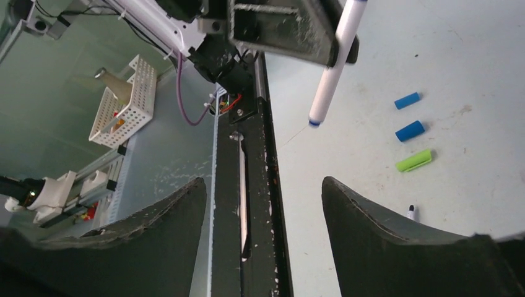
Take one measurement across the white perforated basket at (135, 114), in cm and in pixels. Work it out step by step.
Real size ≈ 33.3 cm
Edges: (113, 148), (143, 59)
Size in pixels = √((143 - 113)² + (148 - 59)²) = 94 px
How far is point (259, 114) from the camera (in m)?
0.538
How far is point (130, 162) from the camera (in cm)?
77.9
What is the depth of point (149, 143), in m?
0.765
